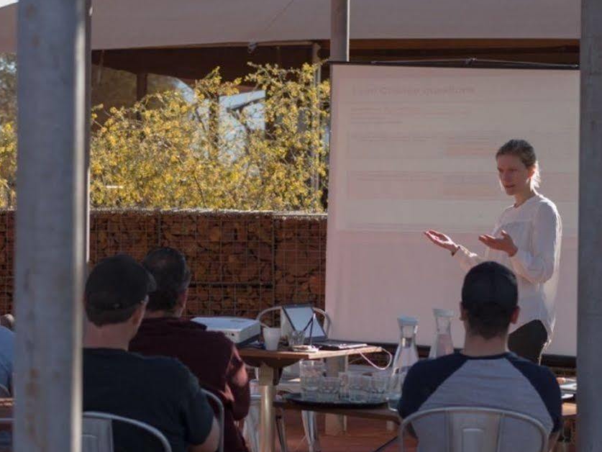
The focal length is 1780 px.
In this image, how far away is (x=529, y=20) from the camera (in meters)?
13.3

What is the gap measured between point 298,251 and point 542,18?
287 centimetres

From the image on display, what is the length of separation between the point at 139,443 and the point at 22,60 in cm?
235

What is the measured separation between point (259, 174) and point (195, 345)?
394 inches

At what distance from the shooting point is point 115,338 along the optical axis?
4741 millimetres

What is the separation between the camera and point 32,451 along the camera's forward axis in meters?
2.46

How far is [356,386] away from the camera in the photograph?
5810 millimetres

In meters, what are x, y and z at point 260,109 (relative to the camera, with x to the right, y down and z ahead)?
(-0.36, -1.05, 16.00)

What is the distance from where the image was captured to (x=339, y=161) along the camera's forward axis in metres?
9.81

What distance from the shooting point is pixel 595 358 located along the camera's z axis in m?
4.83

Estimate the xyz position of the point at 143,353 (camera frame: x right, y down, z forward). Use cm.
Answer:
(-47, 38, 530)

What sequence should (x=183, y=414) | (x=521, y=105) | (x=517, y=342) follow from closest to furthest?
1. (x=183, y=414)
2. (x=517, y=342)
3. (x=521, y=105)

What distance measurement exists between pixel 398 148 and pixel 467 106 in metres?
0.45

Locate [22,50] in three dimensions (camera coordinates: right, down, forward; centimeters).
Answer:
(-38, -24, 243)

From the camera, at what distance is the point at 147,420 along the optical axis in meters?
4.62

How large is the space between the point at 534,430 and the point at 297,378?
1.31 meters

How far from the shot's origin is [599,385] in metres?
4.82

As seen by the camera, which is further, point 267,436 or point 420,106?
point 420,106

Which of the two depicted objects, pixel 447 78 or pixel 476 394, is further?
pixel 447 78

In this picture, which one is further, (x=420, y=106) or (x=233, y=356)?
(x=420, y=106)

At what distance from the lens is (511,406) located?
193 inches

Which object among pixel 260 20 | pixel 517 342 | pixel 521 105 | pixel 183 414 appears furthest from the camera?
pixel 260 20

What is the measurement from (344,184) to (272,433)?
2.35 m
